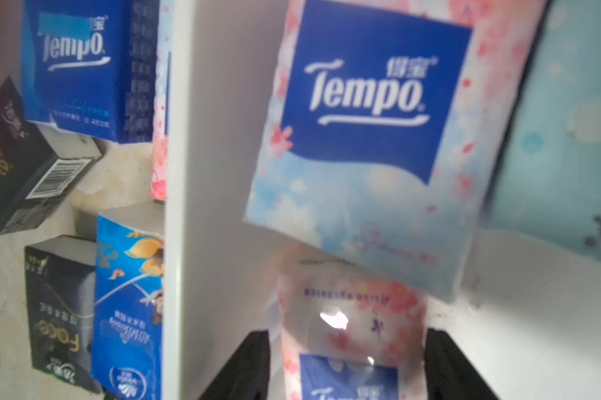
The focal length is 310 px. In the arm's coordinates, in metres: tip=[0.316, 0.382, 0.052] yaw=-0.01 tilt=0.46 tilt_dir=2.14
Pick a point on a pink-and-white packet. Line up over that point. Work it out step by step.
Pink-and-white packet: pixel (352, 317)
Where the gripper would land: (337, 344)
Gap right in the picture ≈ 0.005 m
Gap up in the picture ≈ 0.008 m
Picture right, in the arm's axes = (cos(yaw), sin(yaw)) = (cos(-0.01), sin(-0.01)) = (1.000, -0.010)
Picture up, in the arm's axes = (-sin(yaw), cos(yaw)) = (0.010, 1.000)
Move = gap right × picture right + gap up × picture up = 0.005 × (1.000, -0.010) + 0.008 × (0.010, 1.000) = (0.005, 0.008) m
Target = tip + move = (0.316, 0.382) + (0.005, 0.008) = (0.321, 0.390) m
Distance to move = √(0.005² + 0.008²) = 0.009 m
Already lined up (within 0.02 m)? 0.009 < 0.02, so yes
